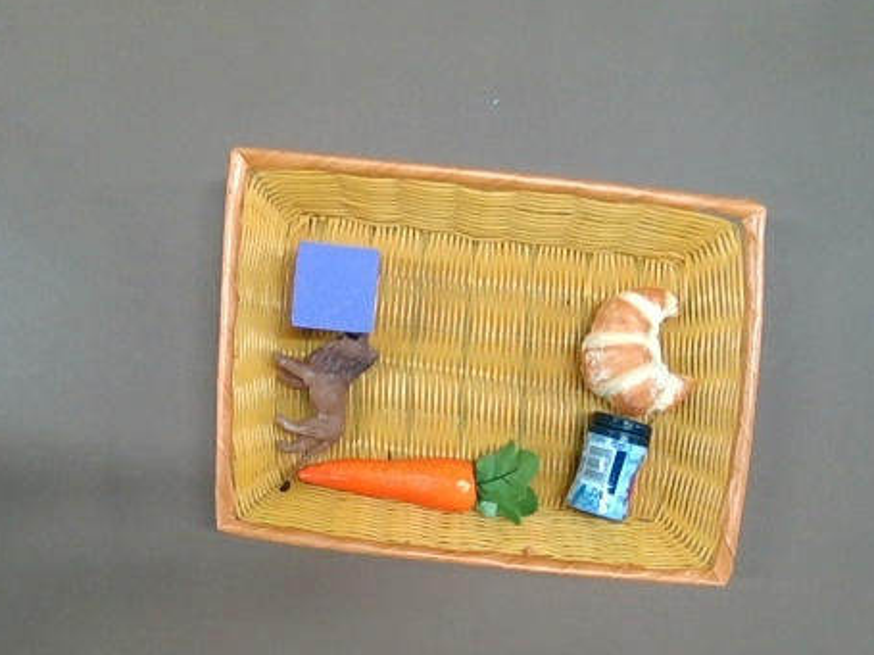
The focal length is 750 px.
width of the flat woven orange tray in scene (meters): 0.396
